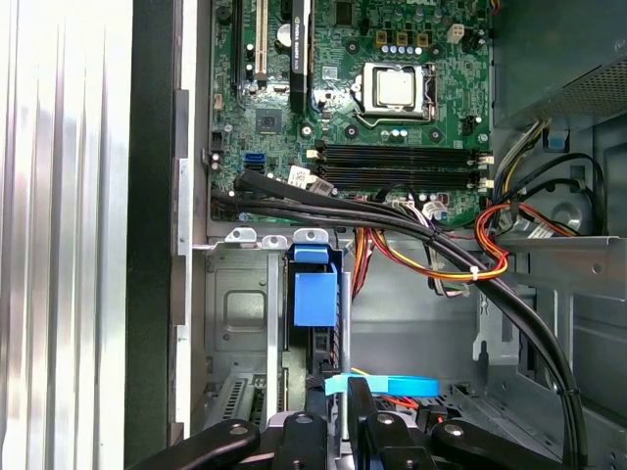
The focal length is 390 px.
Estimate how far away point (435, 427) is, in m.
0.11
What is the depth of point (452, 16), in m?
0.35
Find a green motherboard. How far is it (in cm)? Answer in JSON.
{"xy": [356, 33], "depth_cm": 34.1}
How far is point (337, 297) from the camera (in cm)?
19.7
